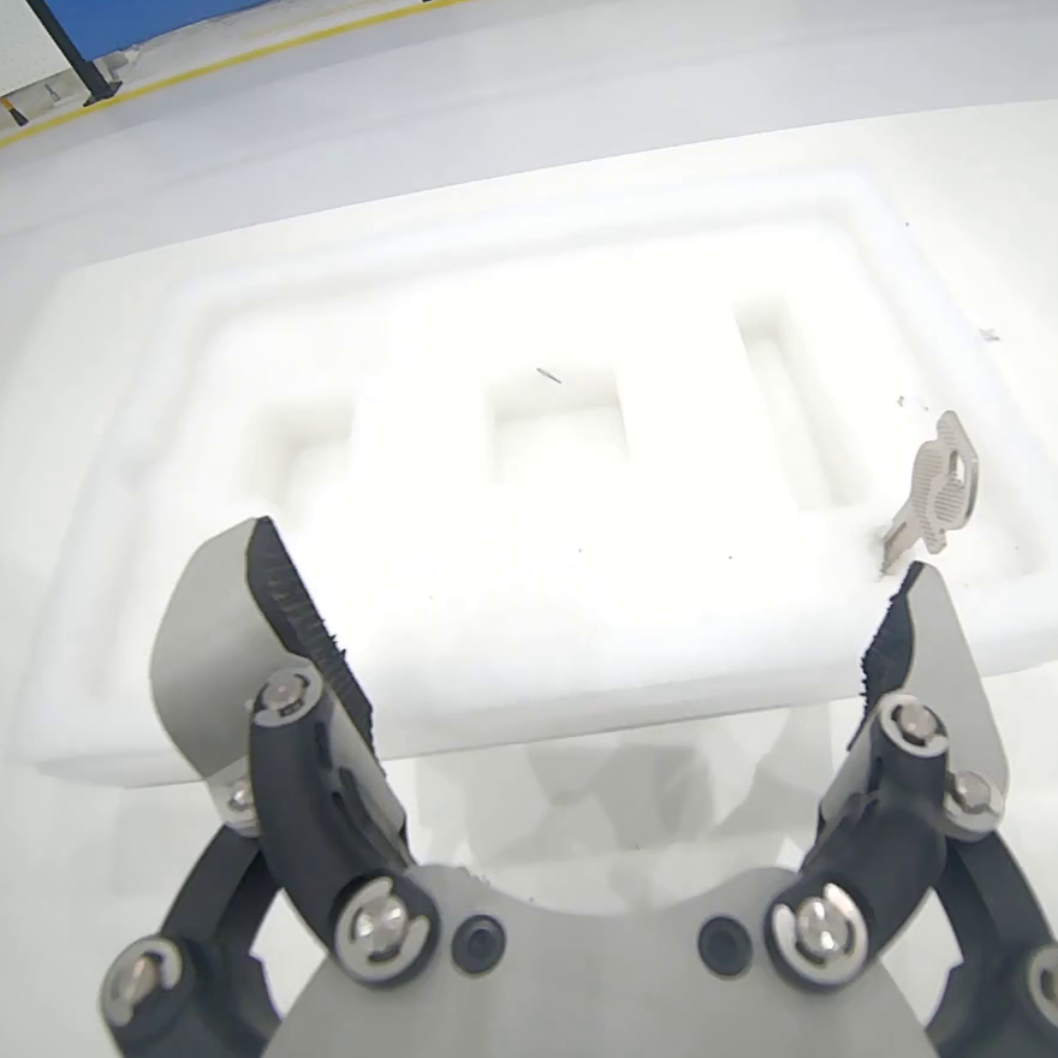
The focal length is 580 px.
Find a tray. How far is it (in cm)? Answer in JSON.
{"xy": [547, 666], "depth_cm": 14.9}
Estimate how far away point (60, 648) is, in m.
0.16
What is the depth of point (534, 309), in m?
0.22
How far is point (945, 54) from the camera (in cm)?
36.3
